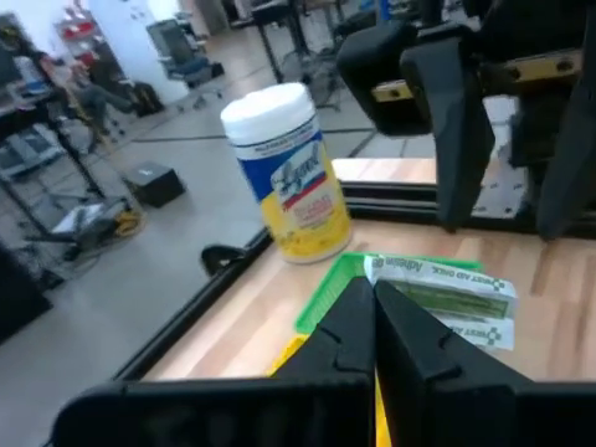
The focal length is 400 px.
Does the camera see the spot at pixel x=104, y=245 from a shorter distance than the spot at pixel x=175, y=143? yes
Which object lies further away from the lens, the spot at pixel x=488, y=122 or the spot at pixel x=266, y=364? the spot at pixel x=266, y=364
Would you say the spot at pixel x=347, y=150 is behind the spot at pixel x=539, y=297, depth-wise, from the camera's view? yes
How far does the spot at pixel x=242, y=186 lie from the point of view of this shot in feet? 9.8 feet
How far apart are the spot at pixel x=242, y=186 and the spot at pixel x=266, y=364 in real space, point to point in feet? 8.6 feet
